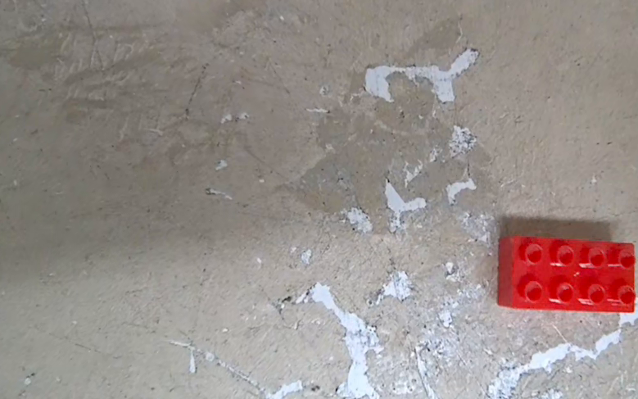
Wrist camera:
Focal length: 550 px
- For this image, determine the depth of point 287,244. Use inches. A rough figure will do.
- Roughly 10 in.
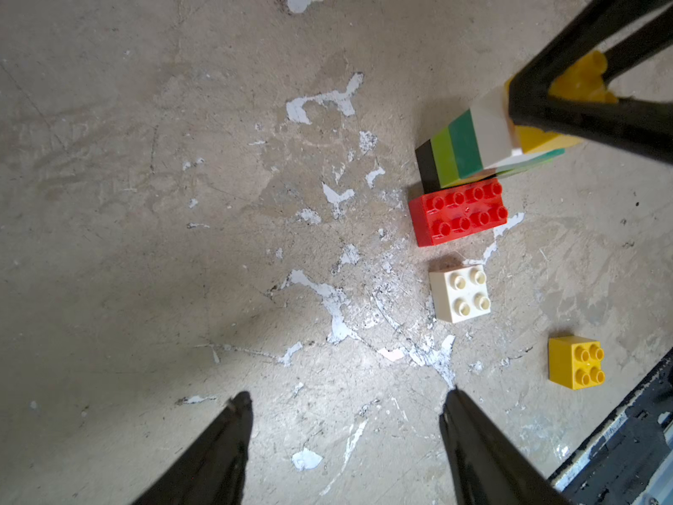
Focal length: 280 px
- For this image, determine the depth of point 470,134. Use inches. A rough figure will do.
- Roughly 6 in.
